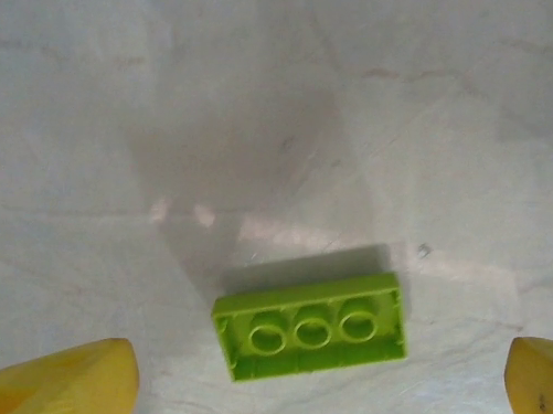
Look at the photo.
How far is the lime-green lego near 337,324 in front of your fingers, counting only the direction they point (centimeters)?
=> 5 centimeters.
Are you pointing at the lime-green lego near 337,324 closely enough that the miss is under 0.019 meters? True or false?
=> False.
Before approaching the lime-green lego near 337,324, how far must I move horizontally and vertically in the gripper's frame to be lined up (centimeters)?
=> Right by 1 centimeter, down by 4 centimeters.
